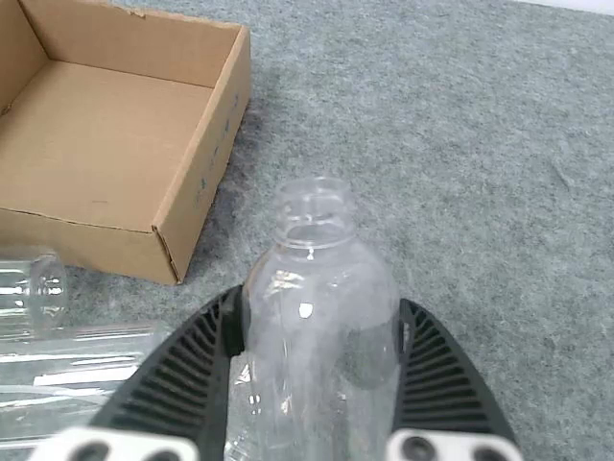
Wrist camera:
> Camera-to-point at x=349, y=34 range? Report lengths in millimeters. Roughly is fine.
360 mm
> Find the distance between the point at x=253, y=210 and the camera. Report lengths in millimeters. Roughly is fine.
255 mm
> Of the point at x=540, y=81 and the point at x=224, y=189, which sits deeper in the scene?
the point at x=540, y=81
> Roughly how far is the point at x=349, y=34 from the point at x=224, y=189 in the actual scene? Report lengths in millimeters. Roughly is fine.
188 mm
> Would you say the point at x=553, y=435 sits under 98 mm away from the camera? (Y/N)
N
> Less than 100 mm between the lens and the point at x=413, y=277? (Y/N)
N
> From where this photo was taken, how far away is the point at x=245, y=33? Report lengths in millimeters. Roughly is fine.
267 mm
